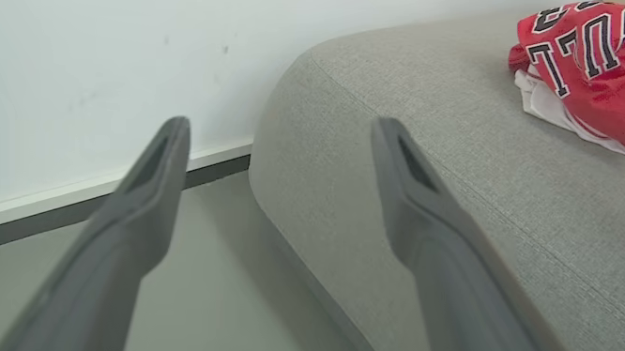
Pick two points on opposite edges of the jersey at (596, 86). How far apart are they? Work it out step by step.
True size: about 13.7 cm
Edge pixels: (576, 3), (609, 139)
Size in the image = sqrt((609 - 576)^2 + (139 - 3)^2) = 140 px
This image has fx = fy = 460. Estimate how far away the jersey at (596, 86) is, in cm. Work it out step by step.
Depth = focal length * true size / size in the image = 460 * 13.7 / 140 = 45.0 cm
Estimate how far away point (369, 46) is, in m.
0.551
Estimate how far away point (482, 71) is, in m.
0.527
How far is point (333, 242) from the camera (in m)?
0.496
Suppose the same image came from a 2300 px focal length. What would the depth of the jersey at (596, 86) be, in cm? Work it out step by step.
Depth = focal length * true size / size in the image = 2300 * 13.7 / 140 = 225.1 cm
